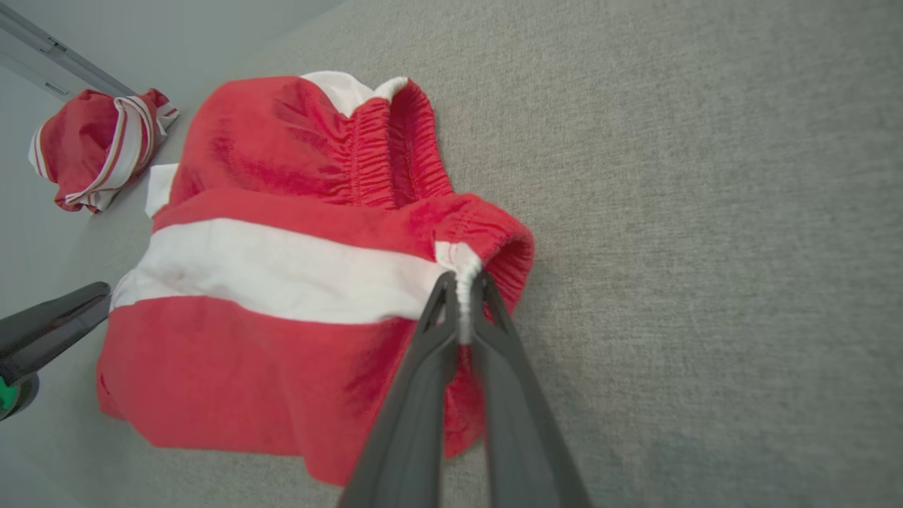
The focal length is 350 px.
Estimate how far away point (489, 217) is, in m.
0.105
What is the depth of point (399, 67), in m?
0.218
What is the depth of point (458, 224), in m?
0.109
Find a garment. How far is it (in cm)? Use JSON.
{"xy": [314, 224], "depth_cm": 12.6}
